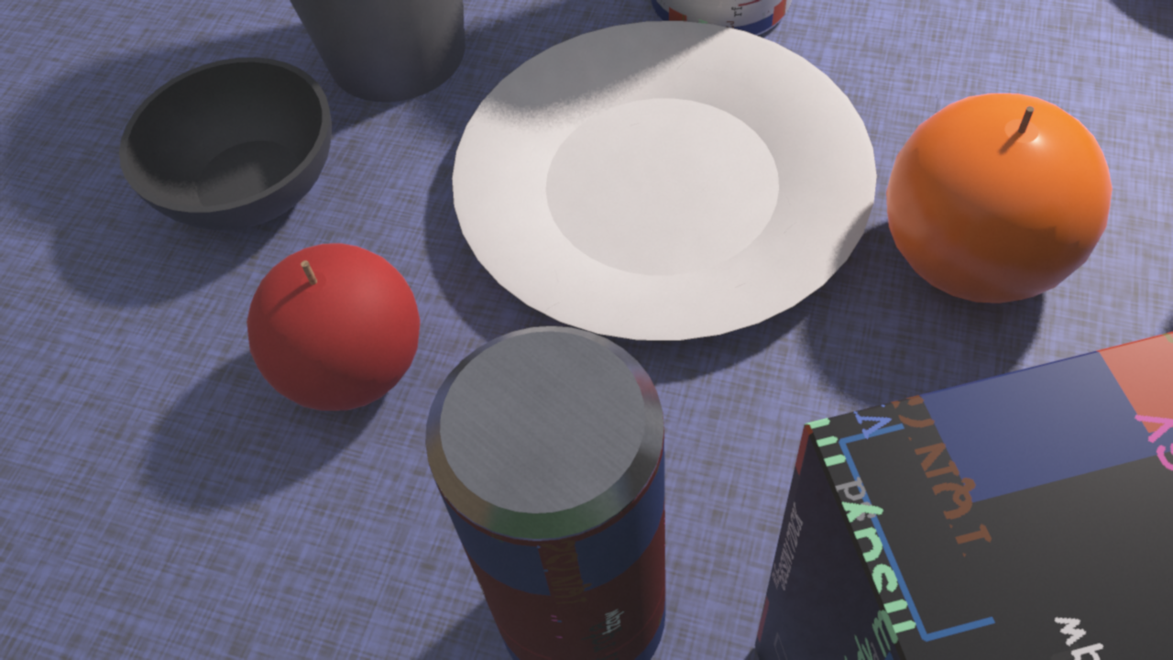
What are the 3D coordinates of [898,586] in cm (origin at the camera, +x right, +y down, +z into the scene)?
(5.6, 4.6, 19.1)

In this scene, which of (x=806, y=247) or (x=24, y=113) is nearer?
(x=806, y=247)

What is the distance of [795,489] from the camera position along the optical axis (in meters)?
0.231

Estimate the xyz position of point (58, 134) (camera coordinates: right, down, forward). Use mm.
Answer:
(-239, -89, 481)

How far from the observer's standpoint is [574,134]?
1.492ft

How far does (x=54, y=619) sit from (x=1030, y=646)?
309 millimetres

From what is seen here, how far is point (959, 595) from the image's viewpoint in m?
0.190

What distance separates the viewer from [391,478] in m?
0.375

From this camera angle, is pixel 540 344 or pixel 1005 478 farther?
pixel 540 344

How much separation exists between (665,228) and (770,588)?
0.177 m

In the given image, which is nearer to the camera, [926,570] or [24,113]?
[926,570]

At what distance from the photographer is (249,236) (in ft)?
1.445

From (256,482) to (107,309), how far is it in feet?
0.353

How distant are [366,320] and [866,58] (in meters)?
0.260

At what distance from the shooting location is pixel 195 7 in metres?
0.523

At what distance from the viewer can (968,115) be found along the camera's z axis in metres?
0.364

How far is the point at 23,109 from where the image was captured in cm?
49.1
